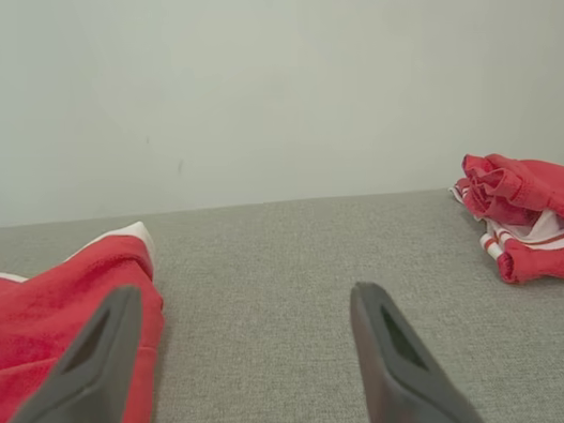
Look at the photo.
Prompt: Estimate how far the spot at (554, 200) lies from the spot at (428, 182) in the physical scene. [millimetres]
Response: 321 millimetres.

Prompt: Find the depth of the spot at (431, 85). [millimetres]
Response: 623 millimetres.

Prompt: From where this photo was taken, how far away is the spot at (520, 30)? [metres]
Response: 0.603 metres.

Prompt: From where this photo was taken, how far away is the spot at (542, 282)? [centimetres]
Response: 32.4 centimetres.

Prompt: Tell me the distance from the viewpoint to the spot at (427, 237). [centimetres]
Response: 39.3 centimetres.

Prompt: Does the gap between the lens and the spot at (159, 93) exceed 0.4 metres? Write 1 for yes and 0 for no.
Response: 1

